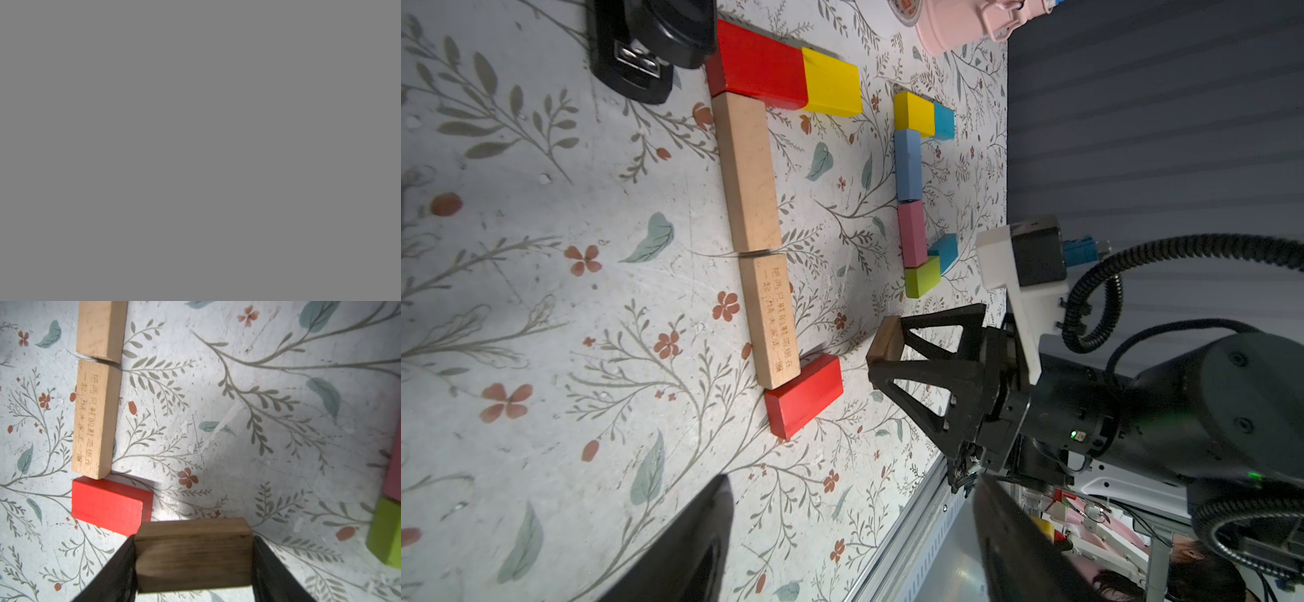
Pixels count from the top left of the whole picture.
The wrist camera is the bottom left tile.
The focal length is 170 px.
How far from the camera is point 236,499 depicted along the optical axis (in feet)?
0.382

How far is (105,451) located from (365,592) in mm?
191

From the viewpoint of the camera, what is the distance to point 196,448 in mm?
117

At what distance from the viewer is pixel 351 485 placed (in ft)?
0.333

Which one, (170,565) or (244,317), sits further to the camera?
(244,317)

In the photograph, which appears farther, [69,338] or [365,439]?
[69,338]

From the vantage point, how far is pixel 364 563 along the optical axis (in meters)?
0.106

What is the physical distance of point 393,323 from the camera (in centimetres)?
8.7

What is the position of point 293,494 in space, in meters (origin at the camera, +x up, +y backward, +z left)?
(-0.026, -0.109, -0.059)

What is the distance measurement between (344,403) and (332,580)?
10.4 cm

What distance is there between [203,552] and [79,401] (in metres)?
0.120

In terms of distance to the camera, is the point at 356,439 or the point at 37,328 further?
the point at 37,328

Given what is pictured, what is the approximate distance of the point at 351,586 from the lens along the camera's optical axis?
0.358 feet

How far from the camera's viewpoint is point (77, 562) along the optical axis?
155 millimetres

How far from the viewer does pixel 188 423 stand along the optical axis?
116mm

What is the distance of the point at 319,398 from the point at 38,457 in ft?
0.729

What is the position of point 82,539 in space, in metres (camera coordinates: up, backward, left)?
(-0.074, -0.150, 0.106)
